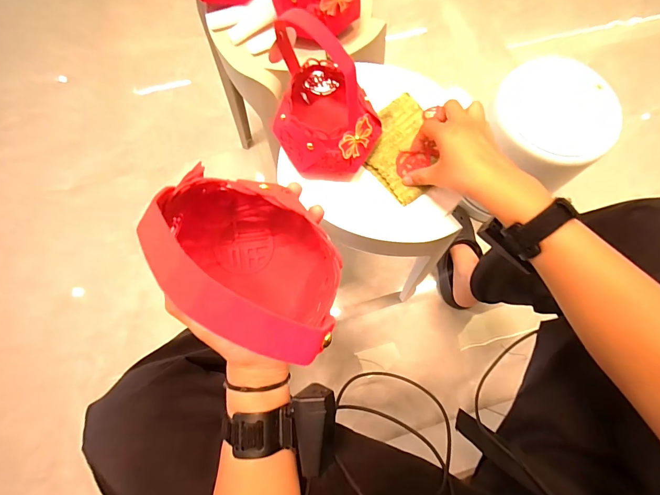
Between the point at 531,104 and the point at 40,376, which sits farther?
the point at 40,376

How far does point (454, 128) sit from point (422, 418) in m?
0.657

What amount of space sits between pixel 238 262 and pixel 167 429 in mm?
185

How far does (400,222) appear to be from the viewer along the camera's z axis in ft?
1.452

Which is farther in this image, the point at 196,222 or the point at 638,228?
the point at 638,228

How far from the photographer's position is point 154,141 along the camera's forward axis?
3.227 ft

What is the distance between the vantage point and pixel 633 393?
0.903 ft

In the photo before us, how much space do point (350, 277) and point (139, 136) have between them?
0.712 meters

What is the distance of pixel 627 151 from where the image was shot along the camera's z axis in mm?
892

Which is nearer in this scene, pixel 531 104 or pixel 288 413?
pixel 288 413

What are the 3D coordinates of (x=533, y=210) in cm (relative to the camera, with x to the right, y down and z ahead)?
(18.4, -3.3, 30.7)

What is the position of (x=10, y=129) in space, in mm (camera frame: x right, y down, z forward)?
(-917, -340, 1033)

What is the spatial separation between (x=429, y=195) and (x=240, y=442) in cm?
33.8

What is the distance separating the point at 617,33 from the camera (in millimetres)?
1032

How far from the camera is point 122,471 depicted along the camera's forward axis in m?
0.322

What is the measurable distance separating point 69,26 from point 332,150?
129.4 centimetres

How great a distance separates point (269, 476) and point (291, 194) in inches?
9.34

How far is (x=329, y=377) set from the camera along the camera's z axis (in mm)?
786

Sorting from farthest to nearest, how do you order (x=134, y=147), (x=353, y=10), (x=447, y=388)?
(x=134, y=147), (x=447, y=388), (x=353, y=10)

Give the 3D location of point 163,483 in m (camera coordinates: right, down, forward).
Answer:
(-0.151, 0.215, 0.326)

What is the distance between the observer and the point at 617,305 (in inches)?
10.81

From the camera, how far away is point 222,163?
96.4 centimetres

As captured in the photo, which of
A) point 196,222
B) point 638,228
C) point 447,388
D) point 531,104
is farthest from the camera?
point 447,388
